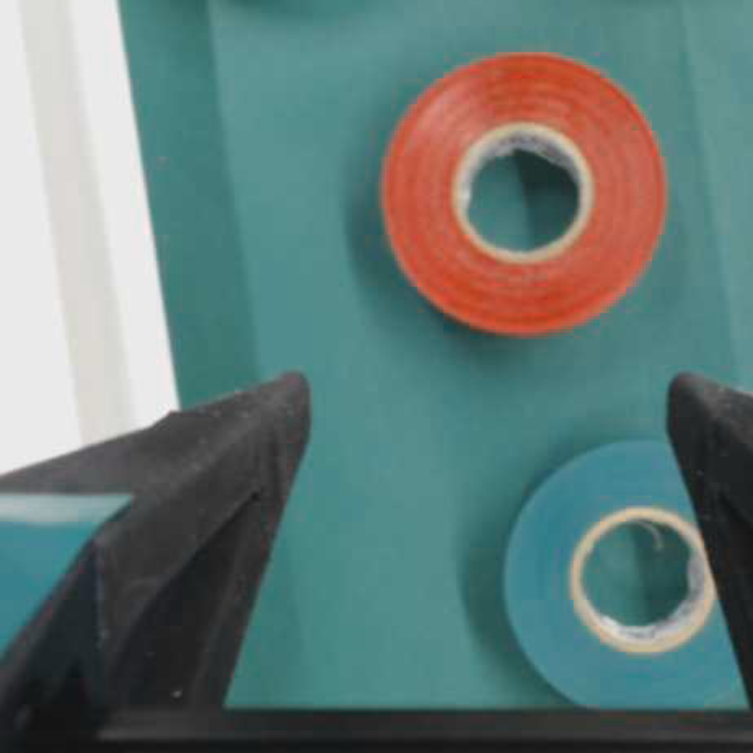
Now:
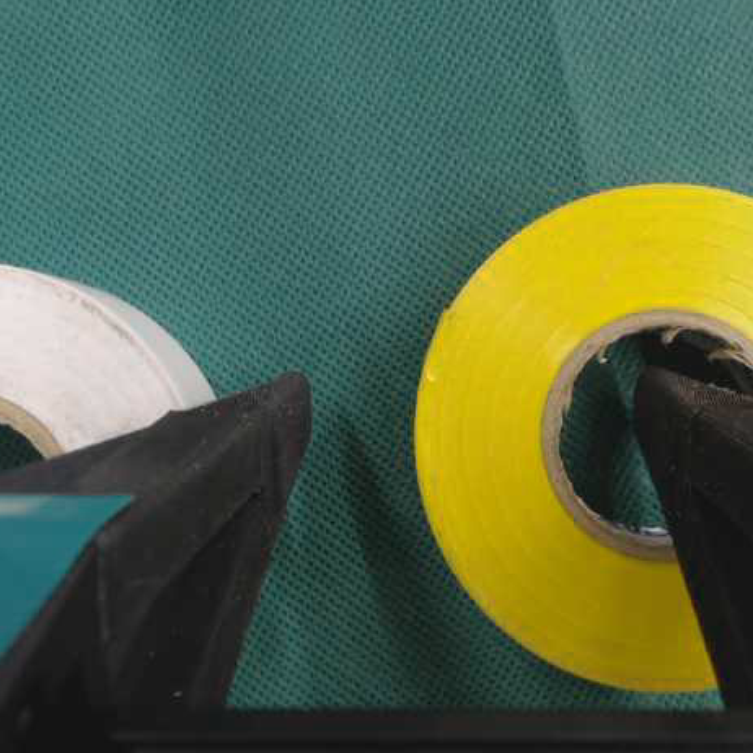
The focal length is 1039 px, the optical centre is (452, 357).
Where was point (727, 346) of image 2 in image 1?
out of view
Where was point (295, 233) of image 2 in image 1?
out of view
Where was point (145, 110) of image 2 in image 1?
out of view
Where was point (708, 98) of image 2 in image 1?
out of view
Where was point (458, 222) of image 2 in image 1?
out of view
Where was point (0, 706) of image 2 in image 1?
on the gripper
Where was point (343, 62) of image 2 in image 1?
out of view
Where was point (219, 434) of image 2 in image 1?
on the gripper
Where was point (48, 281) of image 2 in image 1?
out of view
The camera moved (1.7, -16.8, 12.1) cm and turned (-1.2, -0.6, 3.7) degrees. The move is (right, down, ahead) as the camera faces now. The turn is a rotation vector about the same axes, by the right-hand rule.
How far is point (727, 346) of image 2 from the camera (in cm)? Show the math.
In image 1: out of view, so can't triangulate
Depth by eye ≈ 14.9 cm
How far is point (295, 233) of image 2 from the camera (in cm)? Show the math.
In image 1: out of view, so can't triangulate
Depth by eye ≈ 16.8 cm
